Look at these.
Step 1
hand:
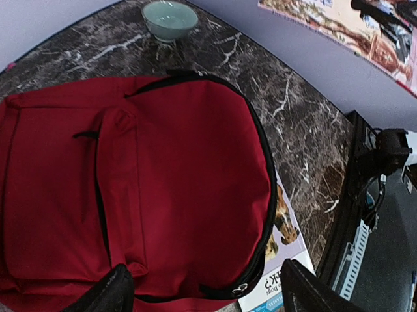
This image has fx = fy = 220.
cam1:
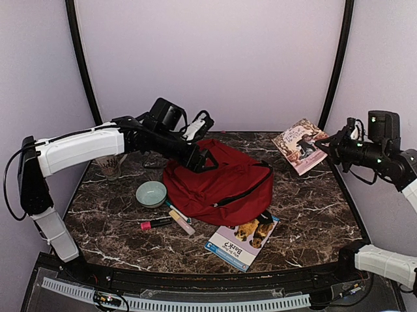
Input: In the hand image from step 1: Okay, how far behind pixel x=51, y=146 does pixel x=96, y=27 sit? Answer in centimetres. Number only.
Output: 14.8
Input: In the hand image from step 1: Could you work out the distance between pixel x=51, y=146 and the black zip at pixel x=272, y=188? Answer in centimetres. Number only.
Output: 28.2
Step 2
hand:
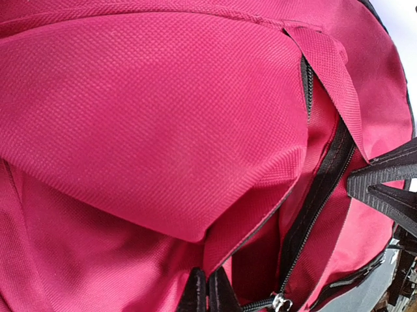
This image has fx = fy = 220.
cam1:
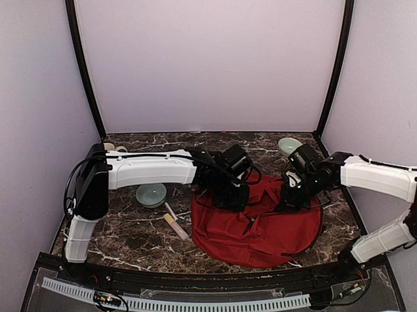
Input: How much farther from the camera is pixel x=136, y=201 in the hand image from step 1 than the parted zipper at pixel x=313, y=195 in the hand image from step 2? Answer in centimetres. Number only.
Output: 15.1
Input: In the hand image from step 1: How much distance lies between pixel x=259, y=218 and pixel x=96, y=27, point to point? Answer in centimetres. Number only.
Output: 49.8
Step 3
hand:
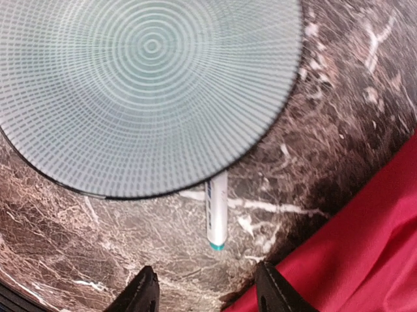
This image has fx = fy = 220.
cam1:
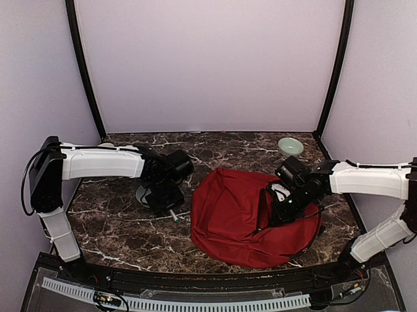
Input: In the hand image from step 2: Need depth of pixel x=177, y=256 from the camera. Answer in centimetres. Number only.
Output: 10.8
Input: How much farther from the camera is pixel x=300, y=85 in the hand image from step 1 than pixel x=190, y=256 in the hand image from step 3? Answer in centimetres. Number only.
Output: 36.9
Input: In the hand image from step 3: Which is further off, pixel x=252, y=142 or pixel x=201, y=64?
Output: pixel x=201, y=64
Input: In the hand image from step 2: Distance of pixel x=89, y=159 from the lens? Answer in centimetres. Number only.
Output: 7.1
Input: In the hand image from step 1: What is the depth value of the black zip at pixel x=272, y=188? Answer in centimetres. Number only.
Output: 21.3
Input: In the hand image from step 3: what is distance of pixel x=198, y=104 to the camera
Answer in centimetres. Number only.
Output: 9.2
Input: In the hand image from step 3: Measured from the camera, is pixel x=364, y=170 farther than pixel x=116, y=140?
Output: Yes
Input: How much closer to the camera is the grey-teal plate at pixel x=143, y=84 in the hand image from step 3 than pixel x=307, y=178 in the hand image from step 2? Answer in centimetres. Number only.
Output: 2.2
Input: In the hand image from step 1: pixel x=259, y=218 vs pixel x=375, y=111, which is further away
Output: pixel x=375, y=111
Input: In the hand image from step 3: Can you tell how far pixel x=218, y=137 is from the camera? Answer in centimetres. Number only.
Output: 7.5
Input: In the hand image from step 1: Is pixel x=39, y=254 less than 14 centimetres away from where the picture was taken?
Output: No
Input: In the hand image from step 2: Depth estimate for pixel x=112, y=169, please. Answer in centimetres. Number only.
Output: 7.4
